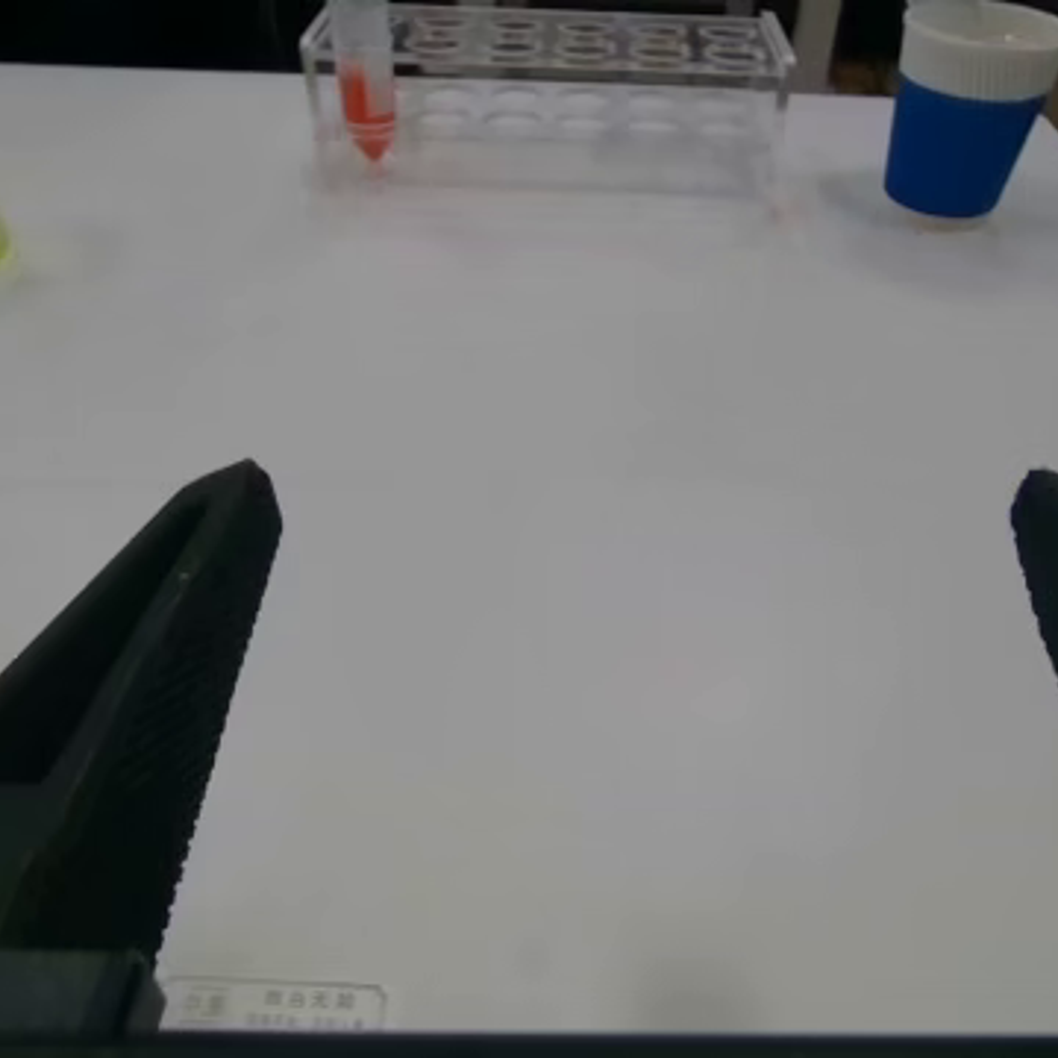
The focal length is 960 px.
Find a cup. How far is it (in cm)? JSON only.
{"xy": [983, 48], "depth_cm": 42.0}
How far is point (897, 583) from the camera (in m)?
0.314
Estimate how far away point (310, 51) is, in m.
0.469
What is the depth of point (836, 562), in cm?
32.0
